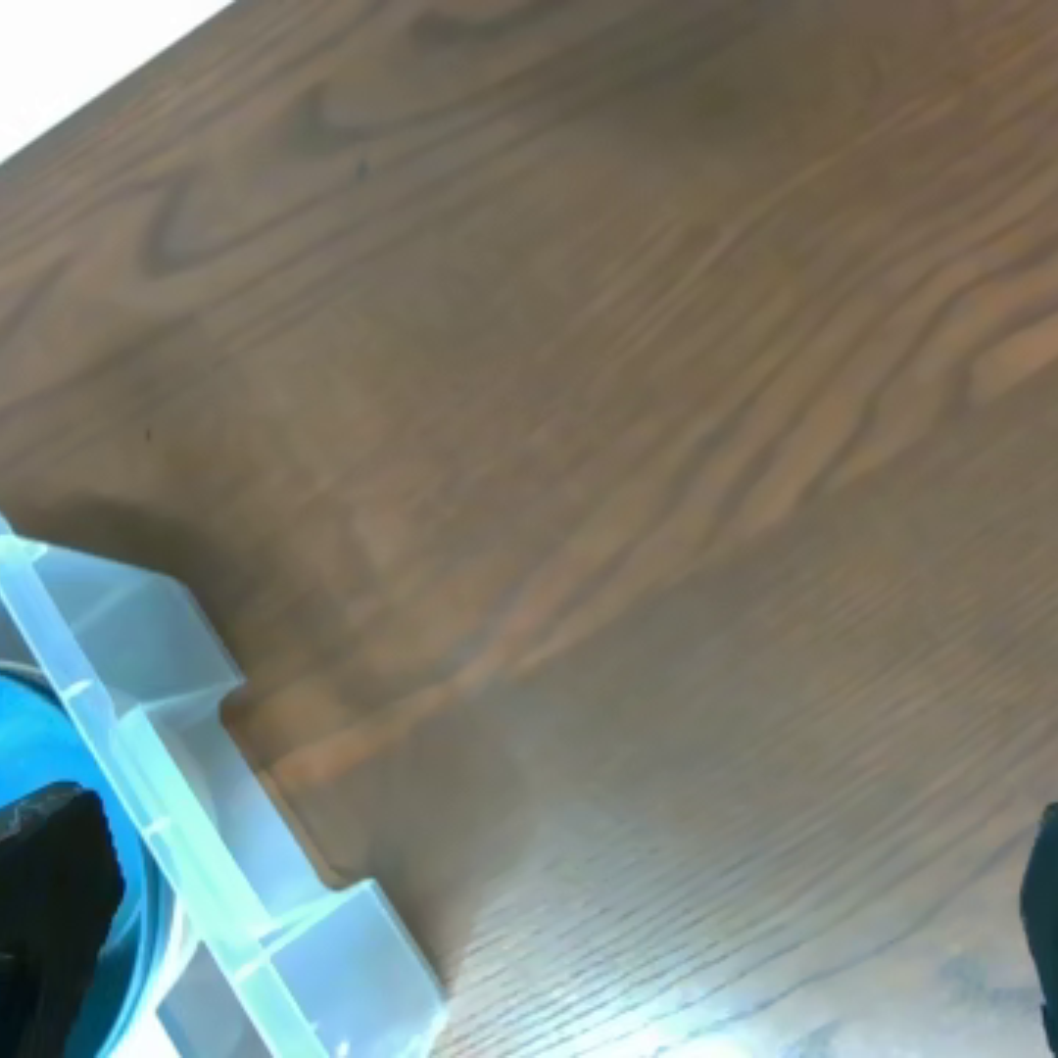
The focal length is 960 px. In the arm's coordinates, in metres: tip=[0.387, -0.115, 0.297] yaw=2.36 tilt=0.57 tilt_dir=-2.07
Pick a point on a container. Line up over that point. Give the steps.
Container: at (307, 980)
Spot straight below the gripper: (689, 696)
Offset right in the image ~ -0.123 m
Offset up in the image ~ -0.091 m
Image right, in the arm's axes = (cos(yaw), sin(yaw)) = (cos(2.36), sin(2.36)) = (-0.710, 0.704)
Image up, in the arm's axes = (-sin(yaw), cos(yaw)) = (-0.704, -0.710)
Move = offset right * image right + offset up * image up = -0.123 * (-0.710, 0.704) + (-0.091) * (-0.704, -0.710) = (0.151, -0.022) m
New position = tip + move = (0.387, -0.115) + (0.151, -0.022) = (0.538, -0.137) m
Distance to move = sqrt(0.151**2 + (-0.022)**2) = 0.153 m
Already lined up (within 0.02 m)? 0.153 >= 0.02, so no
